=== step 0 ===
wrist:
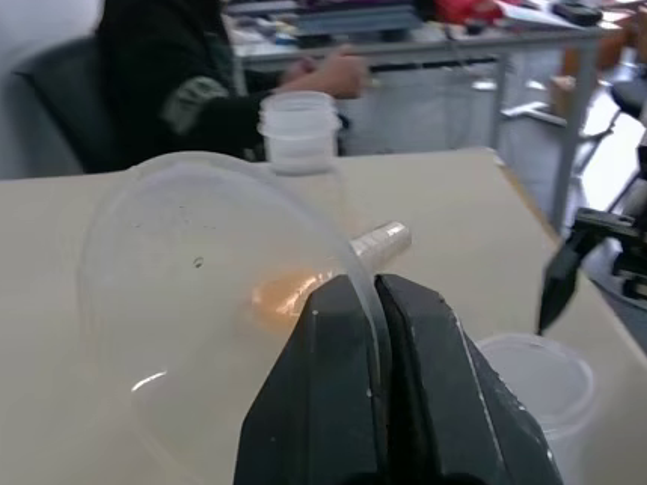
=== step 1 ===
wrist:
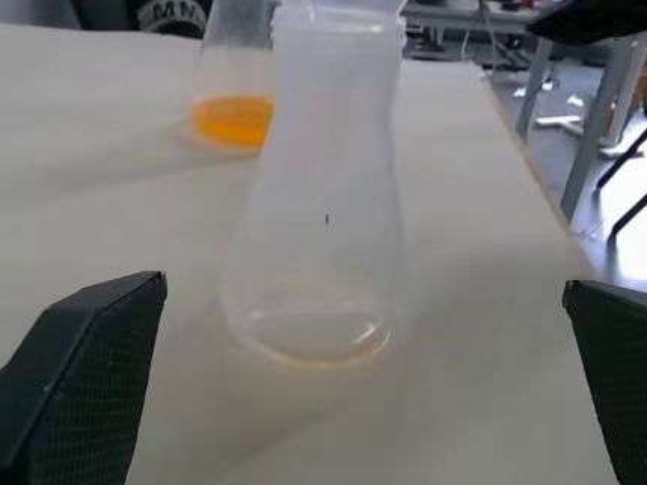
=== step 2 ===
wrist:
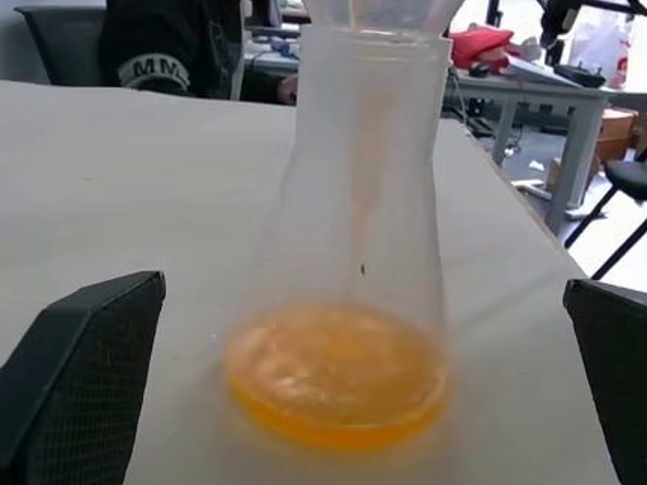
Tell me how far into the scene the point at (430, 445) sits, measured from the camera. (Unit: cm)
21 centimeters
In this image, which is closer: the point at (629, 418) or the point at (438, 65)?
The point at (629, 418)
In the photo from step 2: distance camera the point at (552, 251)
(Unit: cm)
42 centimeters
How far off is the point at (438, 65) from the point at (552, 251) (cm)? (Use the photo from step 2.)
29 centimeters
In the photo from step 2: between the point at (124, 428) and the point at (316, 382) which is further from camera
The point at (316, 382)
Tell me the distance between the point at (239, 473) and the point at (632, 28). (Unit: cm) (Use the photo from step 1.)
32 centimeters
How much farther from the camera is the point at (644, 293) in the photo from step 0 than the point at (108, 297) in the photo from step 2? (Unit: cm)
27 centimeters
